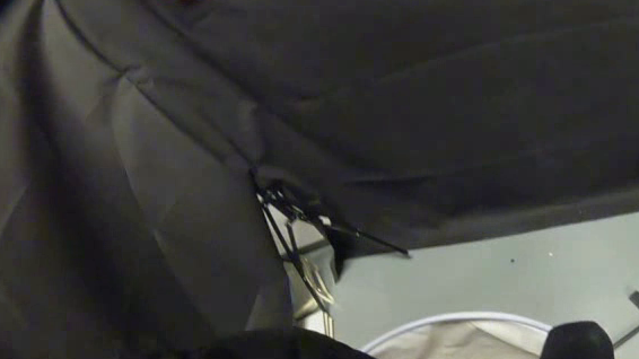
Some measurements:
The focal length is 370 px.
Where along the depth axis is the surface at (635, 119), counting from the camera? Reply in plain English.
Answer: I'd say 61.9 centimeters.
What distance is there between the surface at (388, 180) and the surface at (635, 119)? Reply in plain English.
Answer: About 70.3 centimeters, straight-line.
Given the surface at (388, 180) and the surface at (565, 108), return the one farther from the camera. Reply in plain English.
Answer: the surface at (388, 180)
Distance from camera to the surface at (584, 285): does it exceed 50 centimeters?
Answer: Yes
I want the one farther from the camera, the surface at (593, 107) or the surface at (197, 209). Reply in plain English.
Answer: That's the surface at (197, 209).
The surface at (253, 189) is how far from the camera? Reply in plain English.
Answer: That's 112.6 centimeters.
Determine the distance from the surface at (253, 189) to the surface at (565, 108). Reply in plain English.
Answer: The distance is about 91.1 centimeters.
